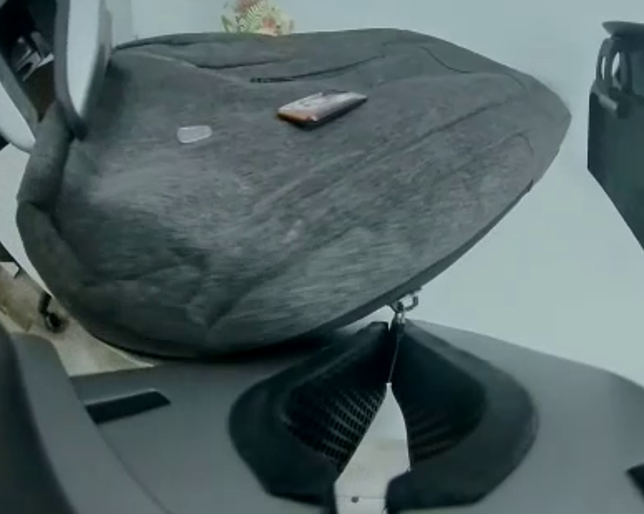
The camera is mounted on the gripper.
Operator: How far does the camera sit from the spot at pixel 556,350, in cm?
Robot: 11.6
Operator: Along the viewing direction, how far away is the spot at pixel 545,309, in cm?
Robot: 13.2
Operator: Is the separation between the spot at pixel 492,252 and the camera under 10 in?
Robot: yes
